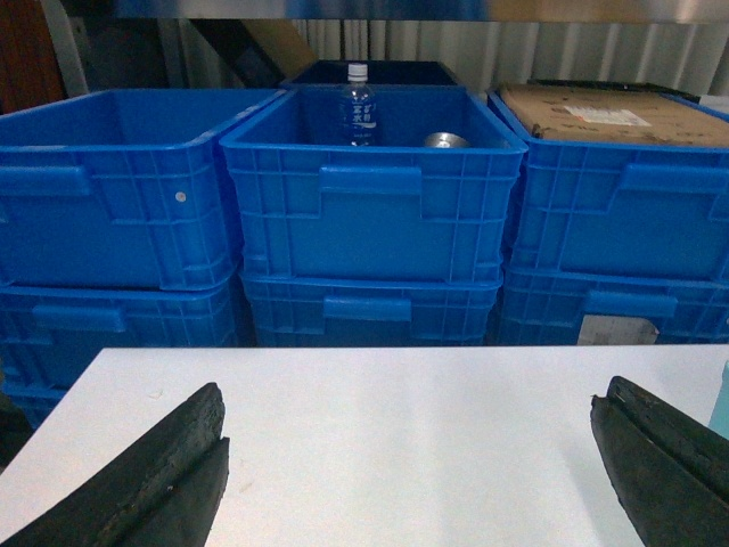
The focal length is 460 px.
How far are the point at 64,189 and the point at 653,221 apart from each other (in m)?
0.616

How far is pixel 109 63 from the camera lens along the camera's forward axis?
88.8 cm

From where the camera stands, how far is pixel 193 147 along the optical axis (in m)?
0.435

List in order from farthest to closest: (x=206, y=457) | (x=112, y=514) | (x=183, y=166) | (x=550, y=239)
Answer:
(x=550, y=239)
(x=183, y=166)
(x=206, y=457)
(x=112, y=514)

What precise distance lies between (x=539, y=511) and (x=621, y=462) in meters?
0.290

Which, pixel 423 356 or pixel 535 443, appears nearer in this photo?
pixel 535 443

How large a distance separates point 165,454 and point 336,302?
18.02 inches

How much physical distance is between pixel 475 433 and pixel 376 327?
196mm

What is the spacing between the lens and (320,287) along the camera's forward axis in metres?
0.538

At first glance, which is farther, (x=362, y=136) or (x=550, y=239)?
(x=362, y=136)

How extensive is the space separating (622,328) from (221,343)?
0.505 metres

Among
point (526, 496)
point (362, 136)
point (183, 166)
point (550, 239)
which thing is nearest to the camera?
point (526, 496)

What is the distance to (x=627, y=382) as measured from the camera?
0.312 ft

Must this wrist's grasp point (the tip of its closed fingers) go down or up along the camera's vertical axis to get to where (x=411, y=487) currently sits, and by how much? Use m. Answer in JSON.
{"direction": "down", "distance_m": 0.136}

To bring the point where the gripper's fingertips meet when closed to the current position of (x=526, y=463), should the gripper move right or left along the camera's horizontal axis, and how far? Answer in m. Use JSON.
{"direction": "right", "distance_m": 0.117}

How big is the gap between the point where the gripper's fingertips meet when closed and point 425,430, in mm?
332

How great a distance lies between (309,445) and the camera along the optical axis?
397mm

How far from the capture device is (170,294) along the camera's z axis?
50.5cm

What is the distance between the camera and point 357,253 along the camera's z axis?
0.518 meters

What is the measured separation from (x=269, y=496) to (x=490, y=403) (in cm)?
21.5

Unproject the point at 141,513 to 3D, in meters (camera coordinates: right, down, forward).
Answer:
(-0.035, 0.034, 0.069)

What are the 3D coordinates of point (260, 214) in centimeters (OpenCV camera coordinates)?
(-12.3, -7.6, 49.5)

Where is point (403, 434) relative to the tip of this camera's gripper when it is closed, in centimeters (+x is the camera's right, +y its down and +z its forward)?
(1.7, 10.9, 30.8)

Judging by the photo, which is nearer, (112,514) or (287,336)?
(112,514)

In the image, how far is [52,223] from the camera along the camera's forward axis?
0.472 metres

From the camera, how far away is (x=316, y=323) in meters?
0.567

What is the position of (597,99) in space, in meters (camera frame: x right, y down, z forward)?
(0.365, -0.306, 0.752)
